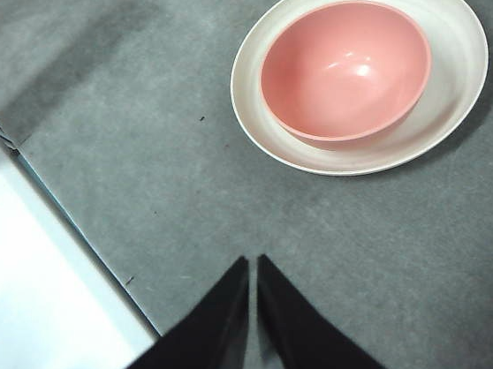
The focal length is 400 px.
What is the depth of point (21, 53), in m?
0.507
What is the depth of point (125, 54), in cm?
44.6
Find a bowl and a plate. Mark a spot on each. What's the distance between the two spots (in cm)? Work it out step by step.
Bowl: at (345, 69), depth ≈ 35.0 cm
Plate: at (456, 79), depth ≈ 30.2 cm
Difference in the image plane ≈ 7.4 cm
Depth difference = 35.0 − 30.2 = 4.8 cm
Total distance = √(difference in the image plane² + depth difference²) = √(7.4² + 4.8²) = 8.8 cm
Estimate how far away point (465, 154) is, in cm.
29.0
